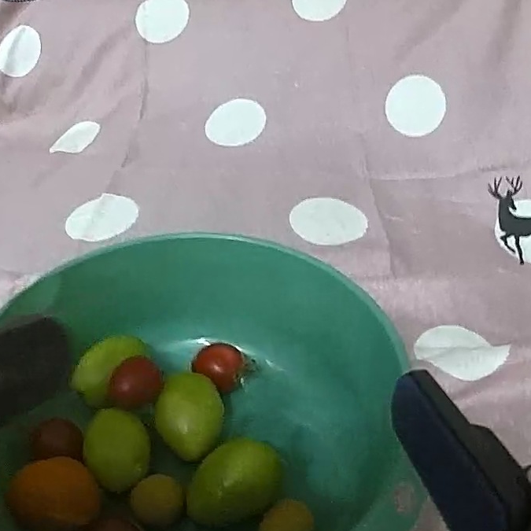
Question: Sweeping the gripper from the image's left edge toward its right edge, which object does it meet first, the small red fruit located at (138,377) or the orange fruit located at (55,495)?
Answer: the orange fruit

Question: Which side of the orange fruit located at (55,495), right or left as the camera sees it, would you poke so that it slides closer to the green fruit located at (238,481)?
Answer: left

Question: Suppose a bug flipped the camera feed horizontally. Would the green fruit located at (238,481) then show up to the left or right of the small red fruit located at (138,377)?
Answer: left

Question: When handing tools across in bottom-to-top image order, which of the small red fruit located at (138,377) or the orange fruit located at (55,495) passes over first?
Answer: the orange fruit

